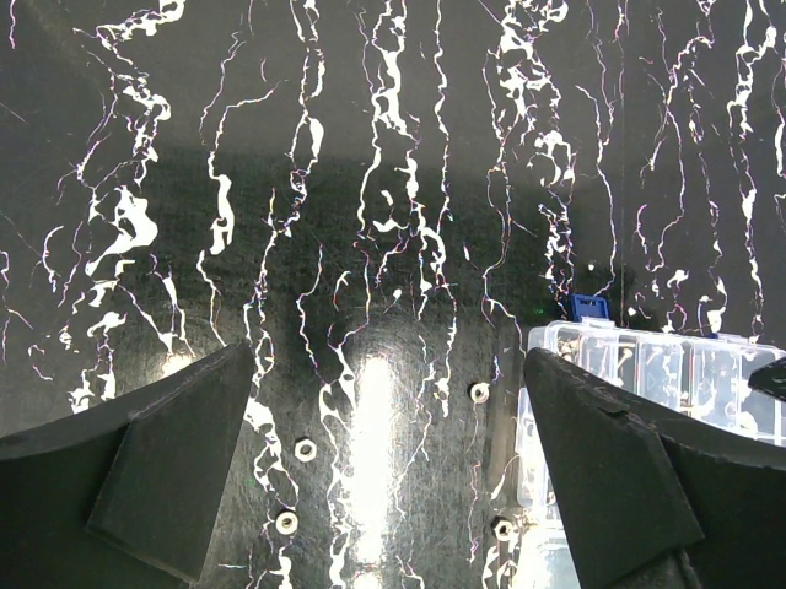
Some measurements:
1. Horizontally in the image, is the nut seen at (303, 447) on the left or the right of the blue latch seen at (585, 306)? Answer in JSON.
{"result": "left"}
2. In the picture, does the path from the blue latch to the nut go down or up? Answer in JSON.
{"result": "down"}
